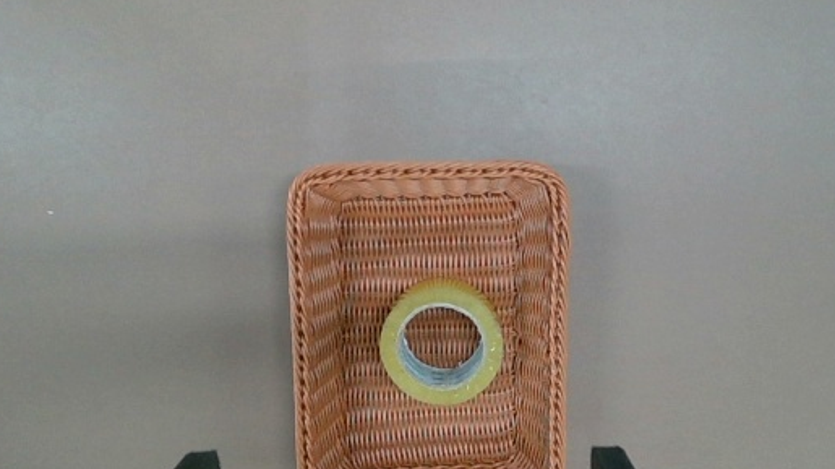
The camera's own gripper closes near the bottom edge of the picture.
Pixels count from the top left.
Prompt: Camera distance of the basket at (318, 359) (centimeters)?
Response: 58.3 centimeters

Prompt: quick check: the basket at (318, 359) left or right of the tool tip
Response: left

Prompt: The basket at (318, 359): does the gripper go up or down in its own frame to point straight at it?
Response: down

